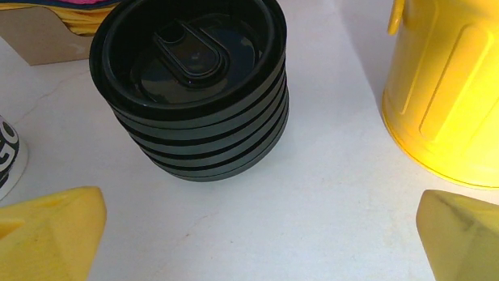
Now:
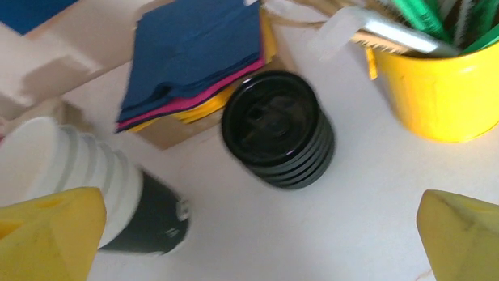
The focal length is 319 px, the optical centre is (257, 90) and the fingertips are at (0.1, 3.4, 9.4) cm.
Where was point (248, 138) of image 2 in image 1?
[144, 68]
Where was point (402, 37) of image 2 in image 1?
out of view
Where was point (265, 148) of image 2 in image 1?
[163, 90]
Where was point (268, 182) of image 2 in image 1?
[144, 150]
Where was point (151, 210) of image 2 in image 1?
out of view
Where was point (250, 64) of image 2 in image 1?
out of view
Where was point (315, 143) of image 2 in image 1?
[252, 108]
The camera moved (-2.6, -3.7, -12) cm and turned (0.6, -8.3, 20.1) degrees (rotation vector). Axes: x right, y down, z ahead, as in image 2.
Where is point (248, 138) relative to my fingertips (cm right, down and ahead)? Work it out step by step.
Same point in image 1: (144, 68)
Lens distortion: small
Corrected for the turn = (144, 68) rotated by (-0.6, 8.3, -20.1) degrees = (193, 103)
Disparity in x = 193 − 248 = -55 px
Pixels from centre = 193 − 257 = -64 px
Depth = (focal length × move right − pixels from centre × move ahead) ÷ disparity = (319 × (-2.6) − (-64) × (-12)) ÷ (-55) = (-829.4 − 768) ÷ (-55) = -1597.4 ÷ (-55) = 29.0 cm
Right of the camera = (x − centre x) × depth ÷ focal length = (248 − 257) × 29.0 ÷ 319 = -0.8 cm
Down from the camera = (y − centre y) × depth ÷ focal length = (138 − 90) × 29.0 ÷ 319 = 4.4 cm
Offset = (right, down, depth) − fingertips = (-0.8, 4.4, 29.0) − (0.1, 3.4, 9.4) = (-0.9, 1.0, 19.6) cm
Is that point where the fingertips would close? no
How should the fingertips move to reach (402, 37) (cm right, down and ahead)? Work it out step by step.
Same point in image 1: out of view, so can't triangulate
Depth ≈ 16.9 cm
Right of the camera = (x − centre x) × depth ÷ focal length = (402 − 257) × 16.9 ÷ 319 = 7.7 cm
Down from the camera = (y − centre y) × depth ÷ focal length = (37 − 90) × 16.9 ÷ 319 = -2.8 cm
Offset = (right, down, depth) − fingertips = (7.7, -2.8, 16.9) − (0.1, 3.4, 9.4) = (7.6, -6.2, 7.5) cm
Is that point where the fingertips would close? no
